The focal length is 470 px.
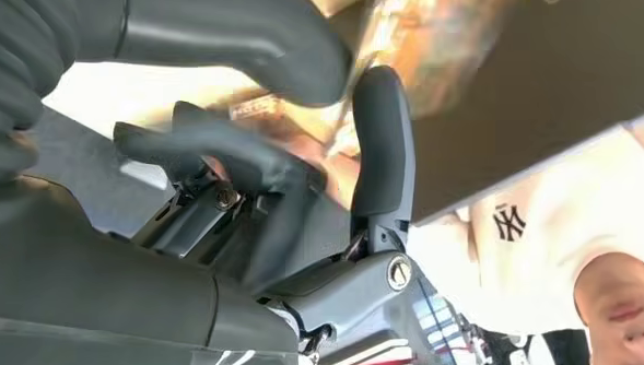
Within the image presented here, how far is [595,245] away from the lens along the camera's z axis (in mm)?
714

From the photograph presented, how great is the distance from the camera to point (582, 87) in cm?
25.2

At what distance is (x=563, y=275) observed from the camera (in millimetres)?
726

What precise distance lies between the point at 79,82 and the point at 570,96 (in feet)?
1.216

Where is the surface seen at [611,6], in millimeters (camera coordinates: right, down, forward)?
(181, -110, 276)

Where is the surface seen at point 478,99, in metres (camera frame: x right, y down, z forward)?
(0.098, -0.051, 0.285)

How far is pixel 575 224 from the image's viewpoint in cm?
72.1

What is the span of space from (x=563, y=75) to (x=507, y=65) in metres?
0.037

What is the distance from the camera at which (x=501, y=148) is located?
0.840 ft

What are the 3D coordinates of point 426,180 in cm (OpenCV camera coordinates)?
(6.1, -0.1, 26.8)

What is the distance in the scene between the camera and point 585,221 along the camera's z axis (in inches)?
28.23

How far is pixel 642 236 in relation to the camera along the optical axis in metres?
0.702

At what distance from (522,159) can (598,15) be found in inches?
4.58

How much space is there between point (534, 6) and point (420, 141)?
12.8 centimetres

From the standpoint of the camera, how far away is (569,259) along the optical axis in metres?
0.724

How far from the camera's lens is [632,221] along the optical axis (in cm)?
70.4
